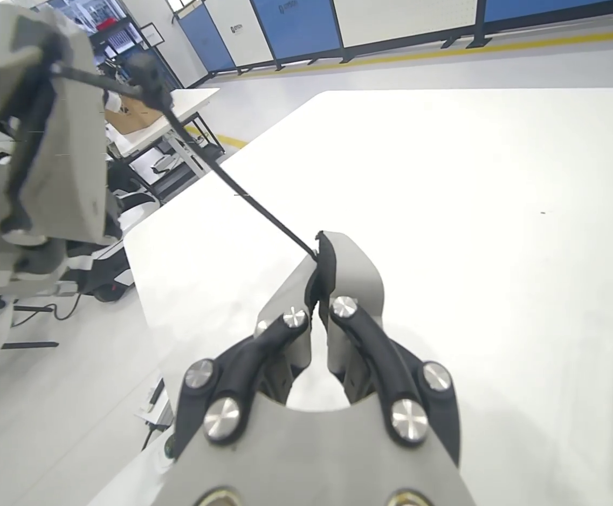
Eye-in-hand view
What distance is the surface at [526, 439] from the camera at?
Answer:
I'd estimate 12.8 centimetres.
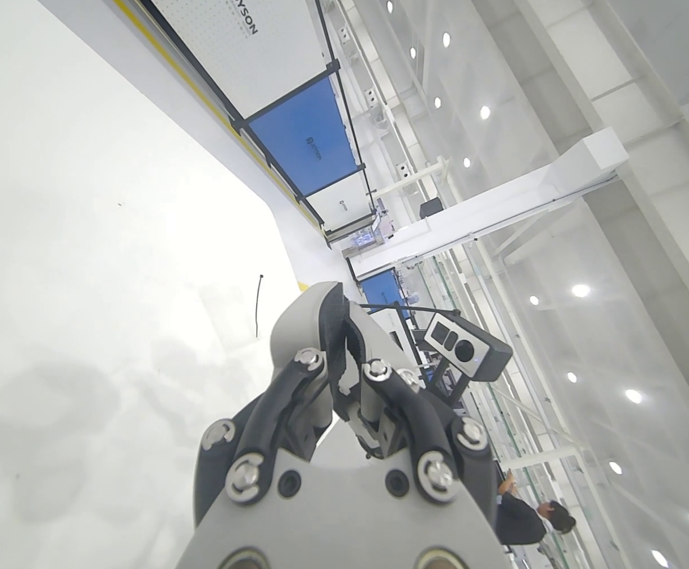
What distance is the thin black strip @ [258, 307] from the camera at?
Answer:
I'd estimate 44.4 centimetres.
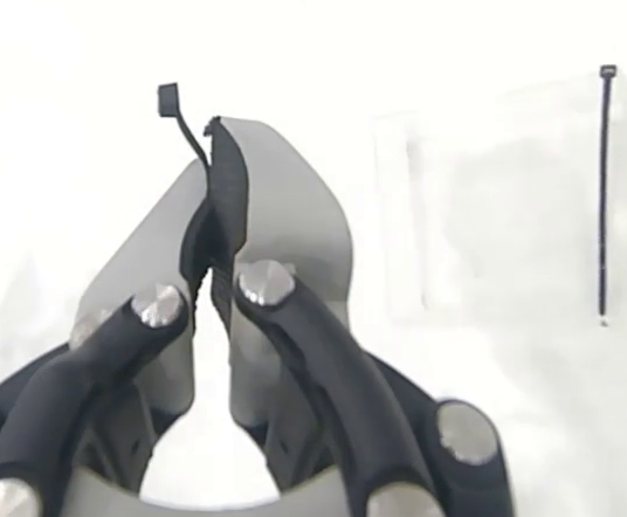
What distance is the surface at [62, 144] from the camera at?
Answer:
I'd estimate 39.7 centimetres.
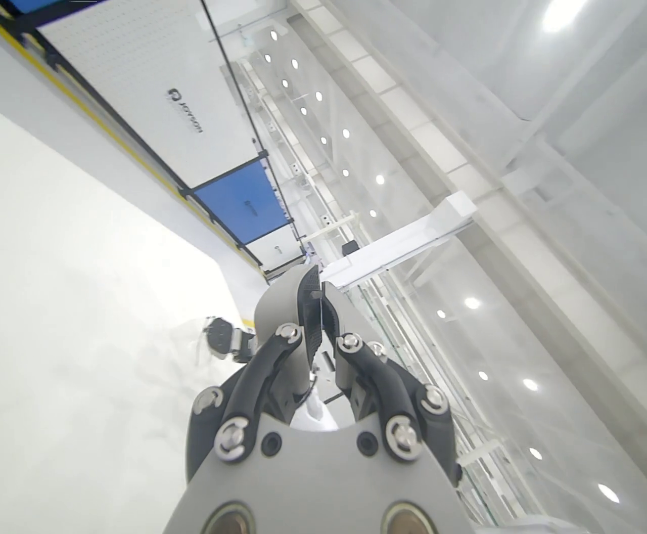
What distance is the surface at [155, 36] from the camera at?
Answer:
I'd estimate 128.8 centimetres.
